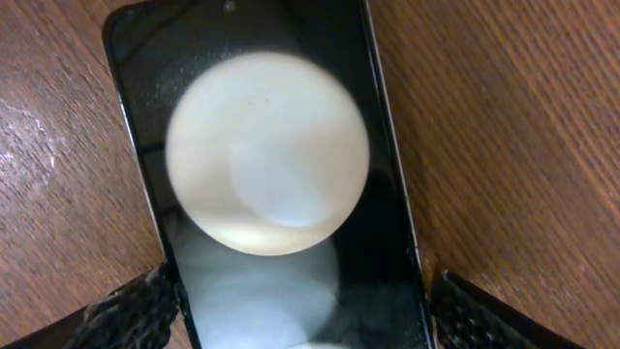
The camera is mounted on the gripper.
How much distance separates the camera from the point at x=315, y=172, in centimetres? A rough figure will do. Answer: That's 8 centimetres.
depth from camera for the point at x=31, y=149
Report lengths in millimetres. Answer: 97 millimetres or so.
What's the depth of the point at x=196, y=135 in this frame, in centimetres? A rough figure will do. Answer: 8 centimetres.
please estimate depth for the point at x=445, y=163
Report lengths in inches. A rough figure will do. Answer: Roughly 4 inches.
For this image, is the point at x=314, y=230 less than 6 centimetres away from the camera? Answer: no
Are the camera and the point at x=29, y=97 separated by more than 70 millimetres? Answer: yes
